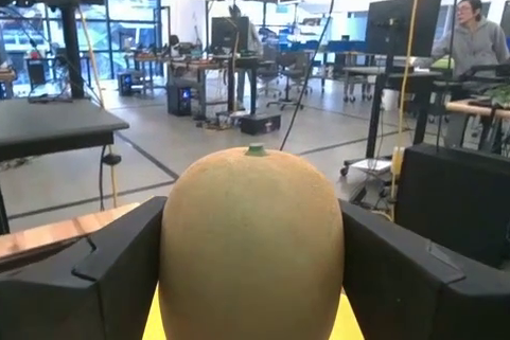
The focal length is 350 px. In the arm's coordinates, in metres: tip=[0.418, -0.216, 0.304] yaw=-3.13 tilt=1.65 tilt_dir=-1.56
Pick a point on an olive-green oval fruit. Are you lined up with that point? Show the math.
Olive-green oval fruit: pixel (252, 239)
Spot straight below the gripper: (253, 209)
Gap right in the picture: about -0.002 m
Gap up in the picture: about -0.028 m
Picture right, in the arm's axes = (cos(yaw), sin(yaw)) = (cos(-3.13), sin(-3.13)) = (-1.000, -0.012)
Picture up, in the arm's axes = (-sin(yaw), cos(yaw)) = (0.012, -1.000)
Move = gap right * picture right + gap up * picture up = -0.002 * (-1.000, -0.012) + (-0.028) * (0.012, -1.000) = (0.002, 0.028) m
Target = tip + move = (0.418, -0.216) + (0.002, 0.028) = (0.420, -0.188) m
Distance to move = sqrt(0.002^2 + 0.028^2) = 0.028 m
Lined up (within 0.02 m)? 0.028 >= 0.02, so no
